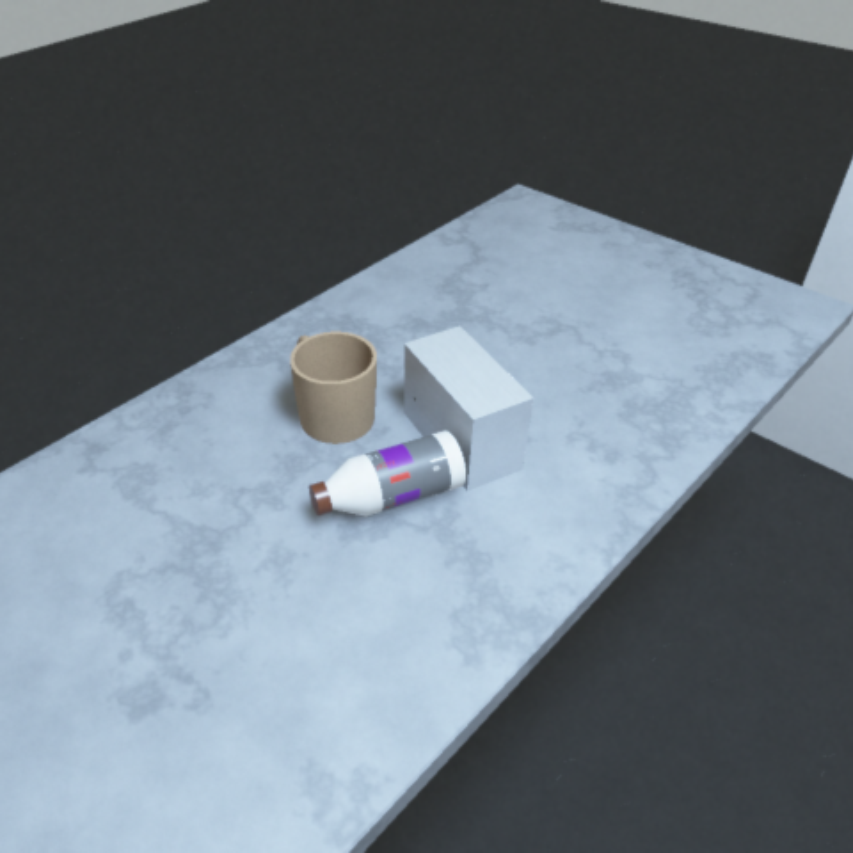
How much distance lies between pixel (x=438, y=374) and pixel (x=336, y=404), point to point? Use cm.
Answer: 10.6
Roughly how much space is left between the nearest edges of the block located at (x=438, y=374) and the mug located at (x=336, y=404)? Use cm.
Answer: 2.9
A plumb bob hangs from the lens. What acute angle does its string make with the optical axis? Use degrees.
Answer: 48
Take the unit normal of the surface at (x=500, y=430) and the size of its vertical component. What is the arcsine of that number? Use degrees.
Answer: 0
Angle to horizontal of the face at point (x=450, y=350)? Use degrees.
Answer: 0
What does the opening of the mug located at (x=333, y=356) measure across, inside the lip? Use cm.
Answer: 8.0
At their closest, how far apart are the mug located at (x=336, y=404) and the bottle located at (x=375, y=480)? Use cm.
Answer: 6.0
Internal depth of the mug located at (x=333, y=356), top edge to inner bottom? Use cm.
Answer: 7.9
